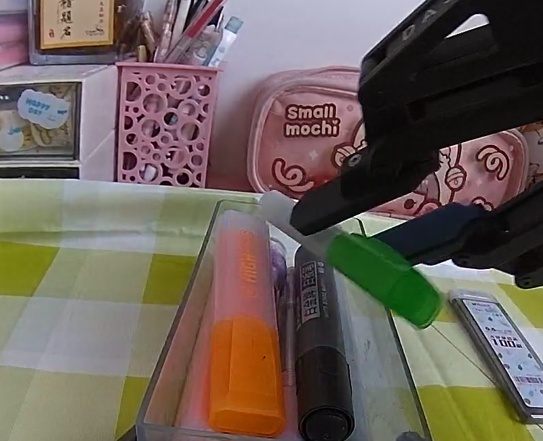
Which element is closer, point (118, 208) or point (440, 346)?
point (440, 346)

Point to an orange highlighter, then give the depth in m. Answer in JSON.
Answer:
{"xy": [247, 334], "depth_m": 0.167}

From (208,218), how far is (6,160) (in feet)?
0.425

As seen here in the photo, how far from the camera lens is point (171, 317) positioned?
9.11 inches

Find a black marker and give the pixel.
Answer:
[321, 354]

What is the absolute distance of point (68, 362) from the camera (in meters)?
0.190

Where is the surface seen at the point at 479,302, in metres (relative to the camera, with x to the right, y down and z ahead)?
(0.123, 0.045, 0.275)

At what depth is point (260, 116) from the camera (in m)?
0.350

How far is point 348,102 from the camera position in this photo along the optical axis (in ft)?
1.138

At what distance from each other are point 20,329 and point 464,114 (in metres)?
0.199

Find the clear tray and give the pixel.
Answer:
(392, 354)

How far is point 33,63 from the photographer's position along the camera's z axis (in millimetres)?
339

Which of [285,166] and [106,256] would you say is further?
[285,166]

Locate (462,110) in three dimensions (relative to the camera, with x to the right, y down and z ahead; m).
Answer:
(0.049, -0.031, 0.123)

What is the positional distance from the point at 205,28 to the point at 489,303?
0.272m

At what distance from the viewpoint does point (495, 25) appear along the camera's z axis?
10.2 cm

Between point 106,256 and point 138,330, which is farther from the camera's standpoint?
point 106,256

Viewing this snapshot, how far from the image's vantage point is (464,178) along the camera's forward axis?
37.9 centimetres

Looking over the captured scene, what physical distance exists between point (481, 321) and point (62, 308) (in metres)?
0.218

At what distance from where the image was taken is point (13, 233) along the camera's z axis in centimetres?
27.2
